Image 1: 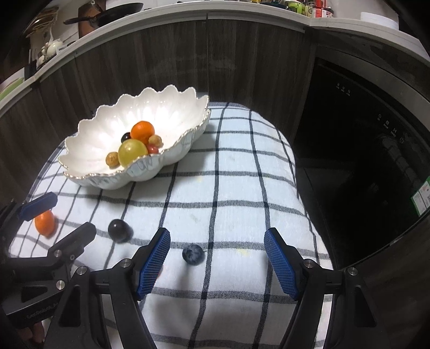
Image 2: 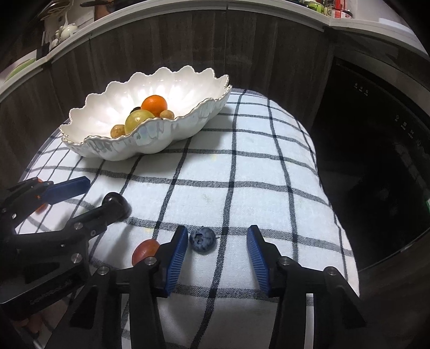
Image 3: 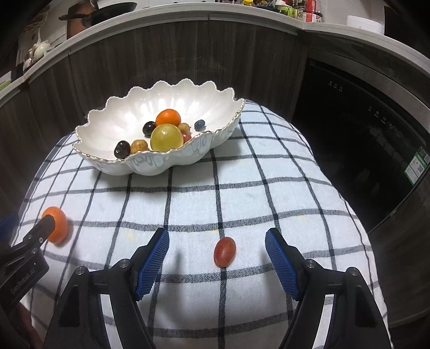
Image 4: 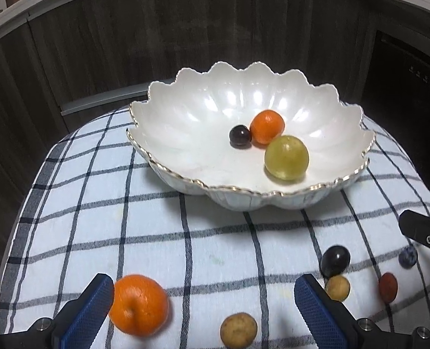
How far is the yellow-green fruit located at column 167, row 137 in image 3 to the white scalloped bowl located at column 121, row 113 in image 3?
approx. 0.183 m

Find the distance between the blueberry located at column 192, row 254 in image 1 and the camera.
approx. 0.146 m

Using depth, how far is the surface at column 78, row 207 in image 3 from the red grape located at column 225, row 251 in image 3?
approx. 0.202 m

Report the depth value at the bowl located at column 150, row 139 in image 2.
approx. 0.148 m

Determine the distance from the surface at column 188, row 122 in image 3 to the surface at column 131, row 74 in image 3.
approx. 0.445 m

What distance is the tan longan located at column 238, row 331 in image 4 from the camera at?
approx. 0.126 m

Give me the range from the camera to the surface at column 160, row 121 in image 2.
approx. 0.134 m

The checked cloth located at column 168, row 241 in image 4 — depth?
approx. 0.200 m

